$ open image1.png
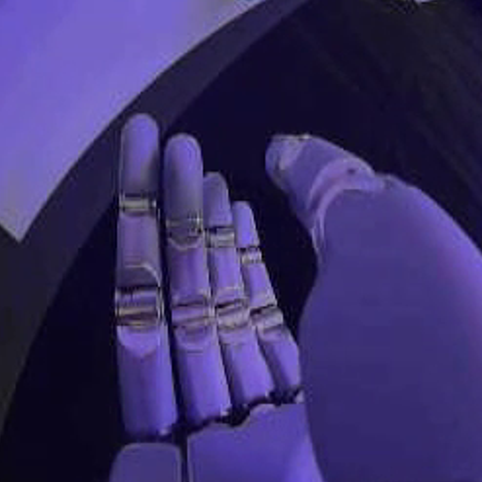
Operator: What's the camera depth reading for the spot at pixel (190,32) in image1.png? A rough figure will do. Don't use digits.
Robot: Twenty centimetres
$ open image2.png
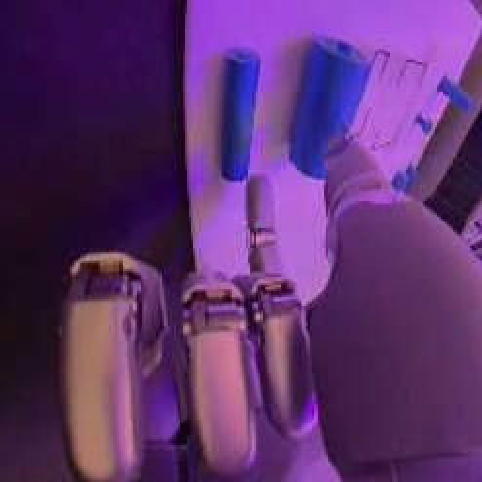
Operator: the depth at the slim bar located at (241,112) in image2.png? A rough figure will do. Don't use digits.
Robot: Eleven centimetres
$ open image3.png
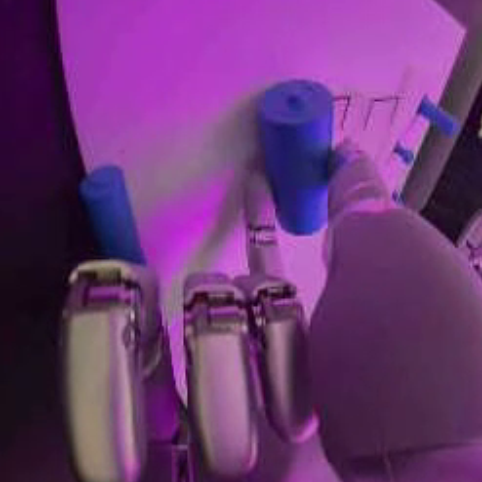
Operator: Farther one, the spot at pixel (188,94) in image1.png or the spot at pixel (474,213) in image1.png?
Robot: The spot at pixel (474,213) in image1.png
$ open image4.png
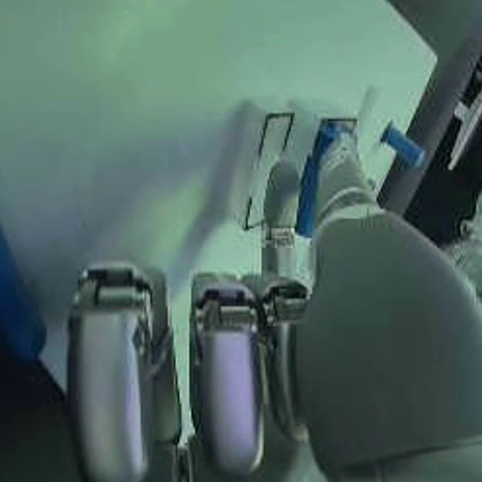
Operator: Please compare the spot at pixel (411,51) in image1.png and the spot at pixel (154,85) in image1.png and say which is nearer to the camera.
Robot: The spot at pixel (154,85) in image1.png
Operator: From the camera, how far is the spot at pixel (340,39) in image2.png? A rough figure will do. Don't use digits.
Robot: Twelve centimetres
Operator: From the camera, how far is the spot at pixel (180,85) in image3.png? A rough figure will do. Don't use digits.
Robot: Nine centimetres
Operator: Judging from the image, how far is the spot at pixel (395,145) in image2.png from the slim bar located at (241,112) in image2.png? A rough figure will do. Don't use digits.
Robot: Twenty-one centimetres
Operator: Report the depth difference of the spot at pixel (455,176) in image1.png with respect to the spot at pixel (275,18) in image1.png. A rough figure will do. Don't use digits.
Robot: Fifty-four centimetres
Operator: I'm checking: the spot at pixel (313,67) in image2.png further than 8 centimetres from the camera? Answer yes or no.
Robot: Yes
